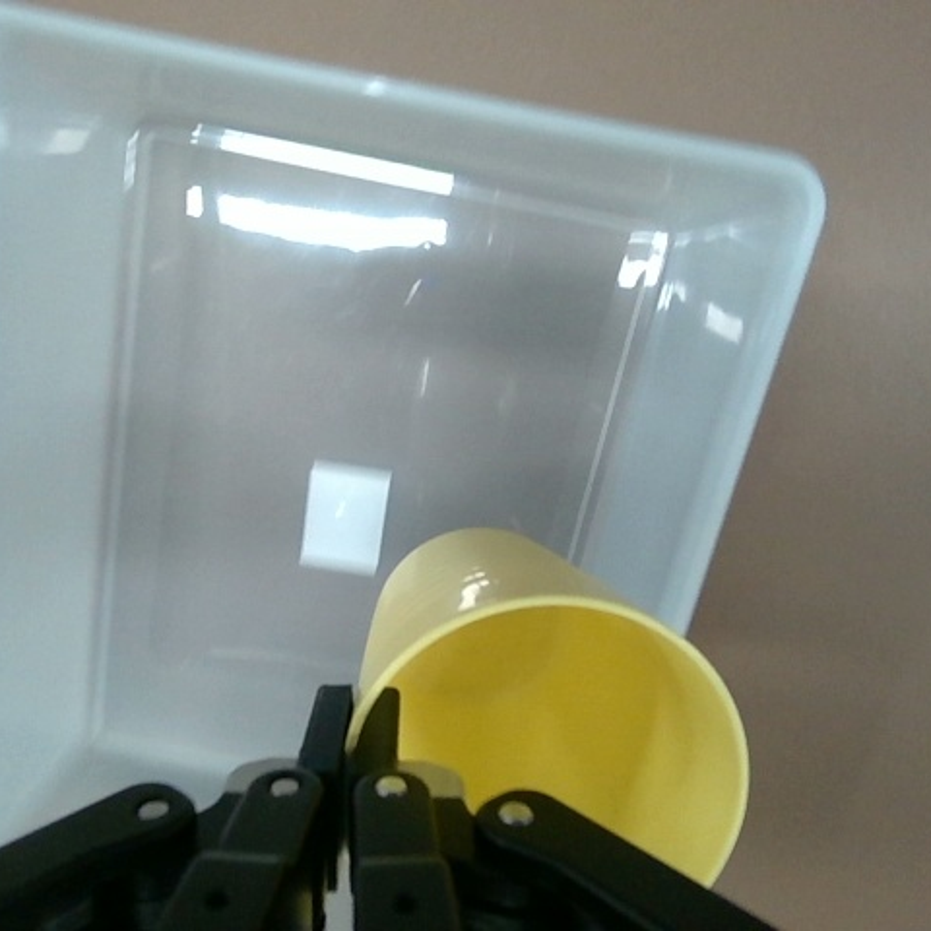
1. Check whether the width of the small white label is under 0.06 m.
Yes
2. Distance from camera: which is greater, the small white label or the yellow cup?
It's the small white label.
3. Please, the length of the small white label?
I'd say 0.048 m.
